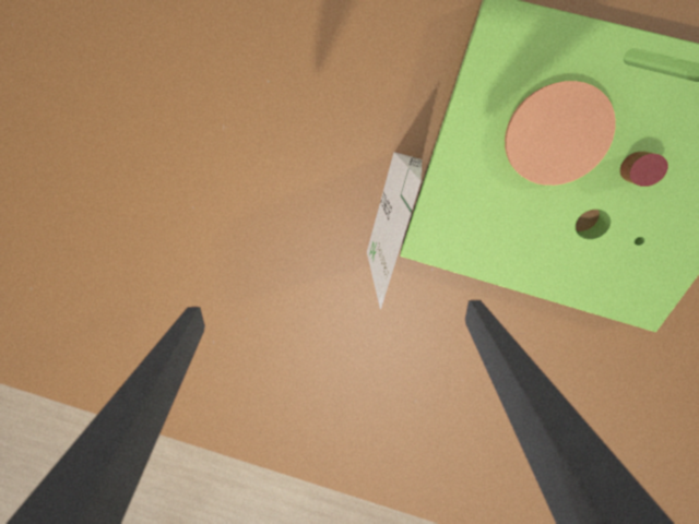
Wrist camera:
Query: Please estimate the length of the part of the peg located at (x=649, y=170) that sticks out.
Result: 1.1 centimetres.
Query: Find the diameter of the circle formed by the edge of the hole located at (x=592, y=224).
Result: 1.8 centimetres.
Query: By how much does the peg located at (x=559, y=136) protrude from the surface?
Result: 0.6 centimetres.
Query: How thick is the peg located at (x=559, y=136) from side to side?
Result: 4.9 centimetres.
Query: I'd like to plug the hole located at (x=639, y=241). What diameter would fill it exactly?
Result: 0.5 centimetres.
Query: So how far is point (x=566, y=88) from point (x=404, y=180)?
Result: 8.7 centimetres.
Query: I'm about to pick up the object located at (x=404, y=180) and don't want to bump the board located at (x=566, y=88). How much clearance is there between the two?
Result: 0.4 centimetres.
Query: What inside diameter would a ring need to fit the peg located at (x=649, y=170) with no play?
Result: 1.6 centimetres.
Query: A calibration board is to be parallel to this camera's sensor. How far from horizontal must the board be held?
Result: 26 degrees.
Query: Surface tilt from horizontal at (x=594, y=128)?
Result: 0 degrees.
